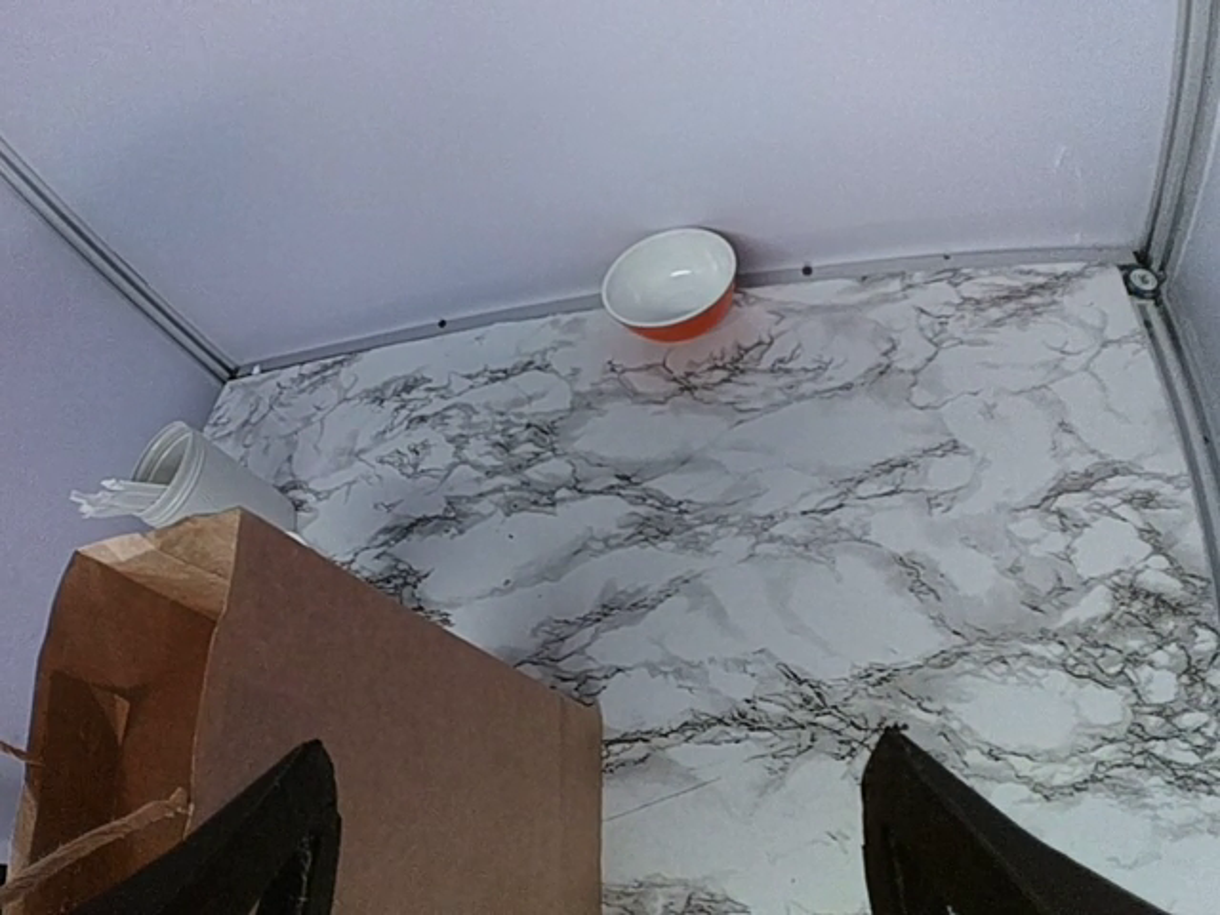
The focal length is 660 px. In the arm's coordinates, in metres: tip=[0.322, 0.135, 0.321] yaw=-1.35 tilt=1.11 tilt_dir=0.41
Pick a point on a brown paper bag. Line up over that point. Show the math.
Brown paper bag: pixel (277, 652)
Going straight down, the gripper lands at: (795, 826)
Error right in the picture ≈ -0.112 m
Error up in the picture ≈ 0.040 m
Picture right, in the arm's axes = (cos(yaw), sin(yaw)) = (cos(-1.35), sin(-1.35)) = (0.219, -0.976)
Picture up, in the arm's axes = (-sin(yaw), cos(yaw)) = (0.976, 0.219)
Move = error right · picture right + error up · picture up = -0.112 · (0.219, -0.976) + 0.040 · (0.976, 0.219) = (0.015, 0.118) m
New position = tip + move = (0.322, 0.135) + (0.015, 0.118) = (0.337, 0.253) m
Distance to move = √(0.015² + 0.118²) = 0.119 m
Lined up before the move (within 0.02 m)? 0.119 ≥ 0.02, so no
